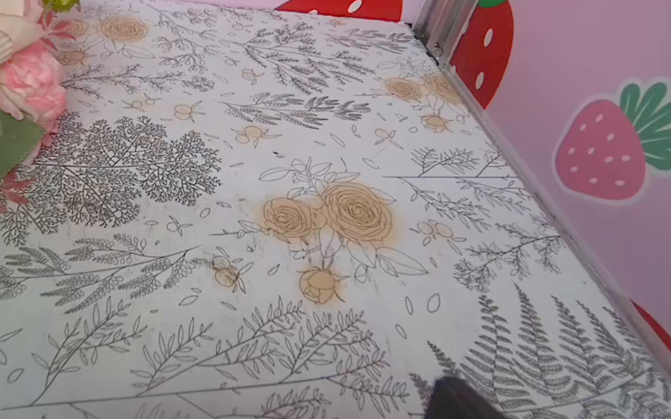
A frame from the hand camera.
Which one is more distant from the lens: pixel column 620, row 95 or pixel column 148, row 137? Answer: pixel column 620, row 95
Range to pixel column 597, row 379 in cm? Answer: 27.4
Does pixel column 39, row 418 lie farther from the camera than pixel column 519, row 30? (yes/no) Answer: no
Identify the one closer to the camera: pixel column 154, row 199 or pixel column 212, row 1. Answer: pixel column 154, row 199
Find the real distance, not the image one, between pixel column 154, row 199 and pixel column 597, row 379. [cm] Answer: 21.8
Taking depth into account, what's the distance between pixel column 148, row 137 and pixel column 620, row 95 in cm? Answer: 30.8
